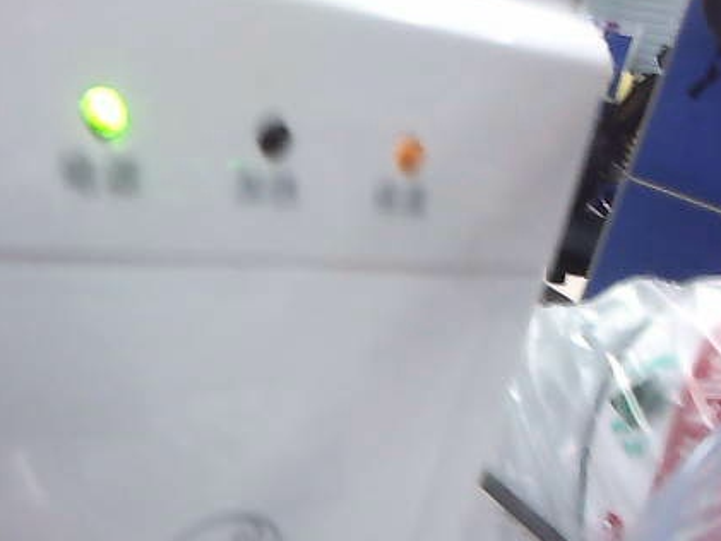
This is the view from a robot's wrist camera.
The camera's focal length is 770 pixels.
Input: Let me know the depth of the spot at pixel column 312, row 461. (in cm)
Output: About 14.0 centimetres from the camera.
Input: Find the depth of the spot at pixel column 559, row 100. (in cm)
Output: Somewhere near 13.8 centimetres.
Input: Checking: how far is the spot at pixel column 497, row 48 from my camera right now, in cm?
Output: I'd estimate 12.8 centimetres.
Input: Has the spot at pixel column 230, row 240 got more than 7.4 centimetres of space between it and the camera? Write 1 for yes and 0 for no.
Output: 1
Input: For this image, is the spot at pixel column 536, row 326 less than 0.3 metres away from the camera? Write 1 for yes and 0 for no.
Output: 0
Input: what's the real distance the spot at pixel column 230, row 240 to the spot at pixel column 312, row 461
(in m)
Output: The distance is about 0.048 metres.
